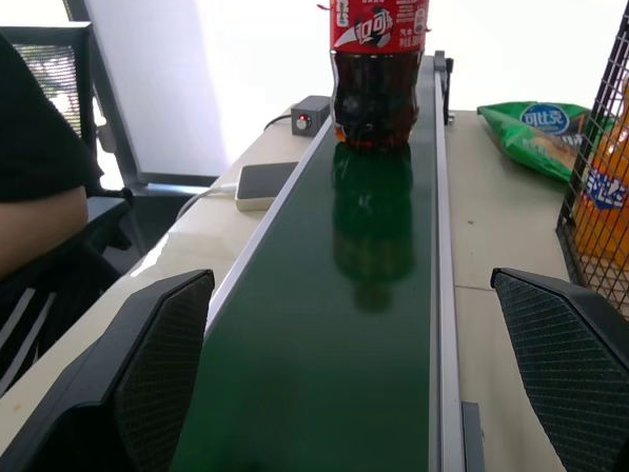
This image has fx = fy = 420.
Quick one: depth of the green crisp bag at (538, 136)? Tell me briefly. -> Looks like 40.8 cm.
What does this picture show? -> A gripper's two dark jaws face a conveyor belt on a table with a bottle of dark drink standing on it, while a snack bag and a wire mesh basket are on the right and part of a person is on the left.
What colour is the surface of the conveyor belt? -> The belt's surface is dark green.
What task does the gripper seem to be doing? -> It seems to be getting ready to pick up an item from the belt, perhaps to sort it into the basket.
